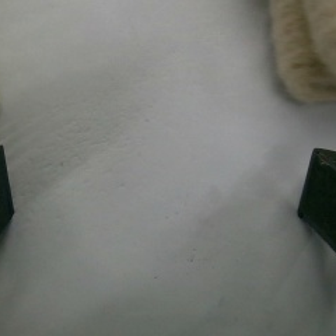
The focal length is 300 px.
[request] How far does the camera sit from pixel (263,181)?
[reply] ~4.2 inches
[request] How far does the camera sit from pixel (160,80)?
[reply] ~4.7 inches
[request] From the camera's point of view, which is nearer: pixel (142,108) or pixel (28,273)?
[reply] Pixel (28,273)
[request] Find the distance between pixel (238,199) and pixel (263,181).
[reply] ~0.5 inches
